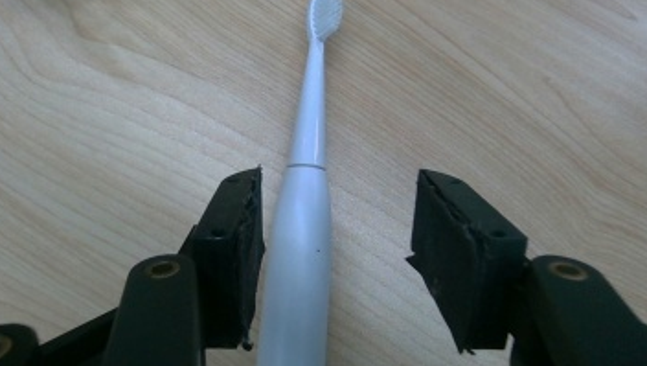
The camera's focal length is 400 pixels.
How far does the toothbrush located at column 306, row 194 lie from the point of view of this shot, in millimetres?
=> roughly 151 millimetres
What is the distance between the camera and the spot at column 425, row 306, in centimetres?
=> roughly 16.8 centimetres
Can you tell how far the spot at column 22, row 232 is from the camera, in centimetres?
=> roughly 15.4 centimetres
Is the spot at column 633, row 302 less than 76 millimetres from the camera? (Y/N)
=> N
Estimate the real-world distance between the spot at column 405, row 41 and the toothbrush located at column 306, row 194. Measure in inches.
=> roughly 3.7 inches
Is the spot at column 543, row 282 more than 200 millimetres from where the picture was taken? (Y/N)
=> N
